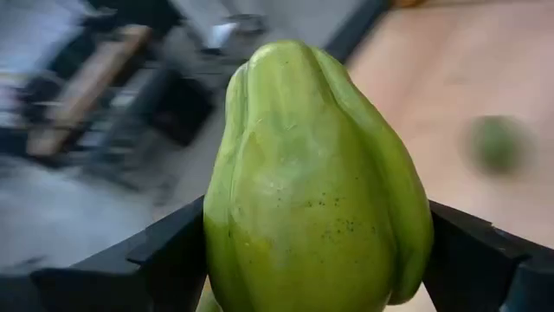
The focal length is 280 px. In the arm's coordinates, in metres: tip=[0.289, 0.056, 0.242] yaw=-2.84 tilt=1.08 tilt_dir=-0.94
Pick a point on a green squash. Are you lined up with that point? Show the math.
Green squash: pixel (316, 187)
Where the gripper would land if it went straight down: (305, 208)
Error right in the image: about 0.021 m
Error up in the image: about -0.015 m (as if seen from straight overhead; perspective puts the point's pixel above the landing spot)
Image right, in the arm's axes = (cos(yaw), sin(yaw)) = (cos(-2.84), sin(-2.84)) = (-0.955, -0.297)
Image up, in the arm's axes = (-sin(yaw), cos(yaw)) = (0.297, -0.955)
Move = error right * image right + error up * image up = 0.021 * (-0.955, -0.297) + (-0.015) * (0.297, -0.955) = (-0.025, 0.008) m
Goal = tip + move = (0.289, 0.056) + (-0.025, 0.008) = (0.264, 0.064) m
Length of the move = sqrt((-0.025)^2 + 0.008^2) = 0.026 m
Lined up (within 0.02 m)? 0.026 >= 0.02, so no
